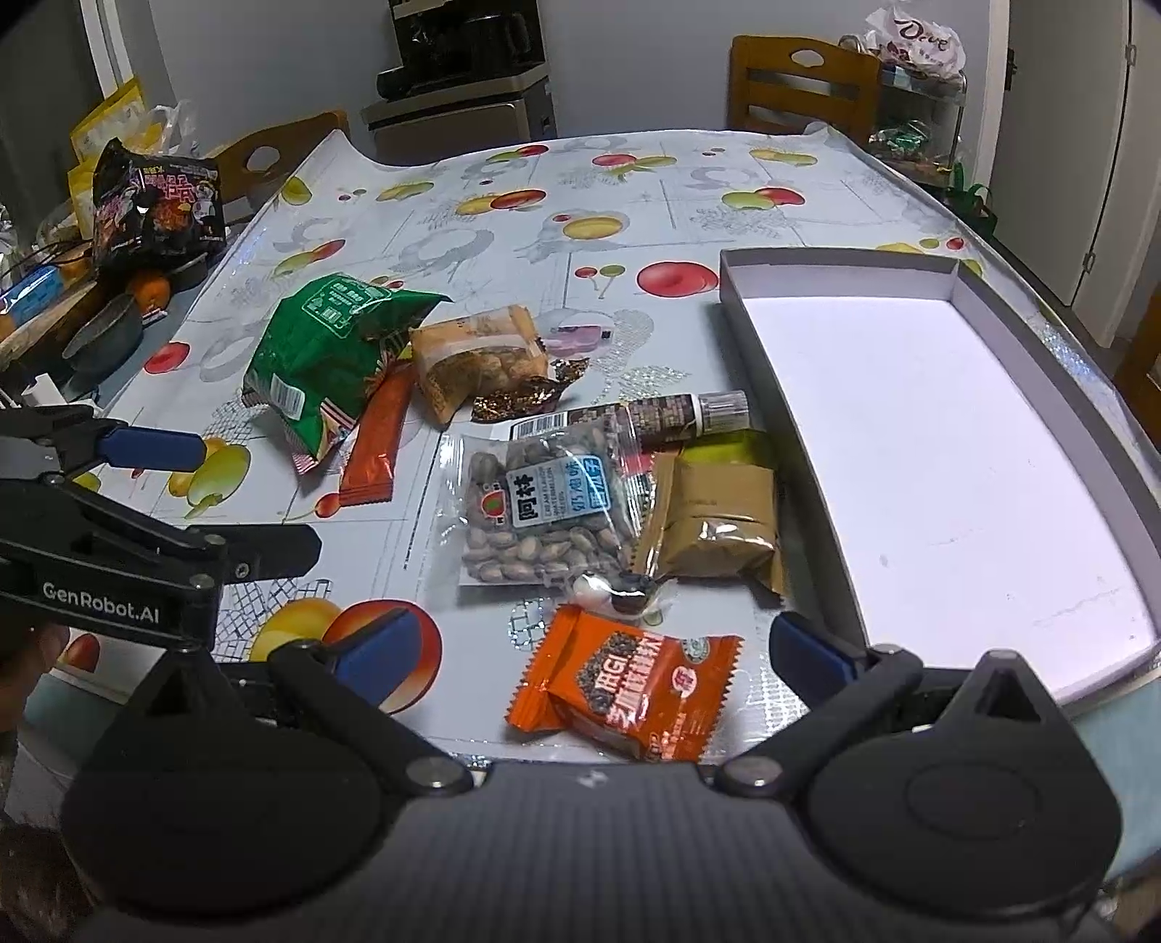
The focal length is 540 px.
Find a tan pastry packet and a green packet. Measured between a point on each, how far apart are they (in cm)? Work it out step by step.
Tan pastry packet: at (711, 525), depth ≈ 20.5 cm
Green packet: at (332, 339), depth ≈ 26.5 cm
Offset across the image ≈ 21.2 cm
Depth offset = 26.5 − 20.5 = 6.0 cm
Straight-line distance = √(offset across the image² + depth offset²) = √(21.2² + 6.0²) = 22.0 cm
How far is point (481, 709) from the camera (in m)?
0.192
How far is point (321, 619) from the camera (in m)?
0.224
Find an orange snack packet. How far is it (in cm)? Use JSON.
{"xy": [643, 692], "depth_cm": 16.8}
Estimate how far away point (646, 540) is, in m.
0.216
